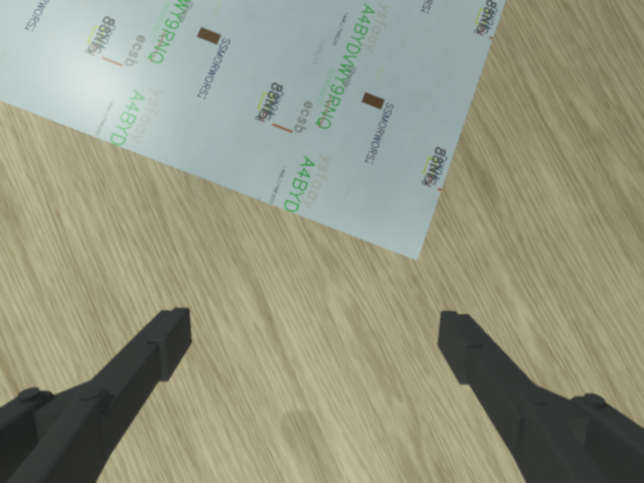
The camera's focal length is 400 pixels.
- measured depth of the spot at <624, 315>: 24.8 centimeters.
- the spot at <624, 315> distance from the spot at <216, 31>: 30.5 centimeters.
- measured distance the spot at <521, 268> to the spot at <135, 132>: 24.5 centimeters.
- the spot at <613, 120> distance to camera: 26.3 centimeters.
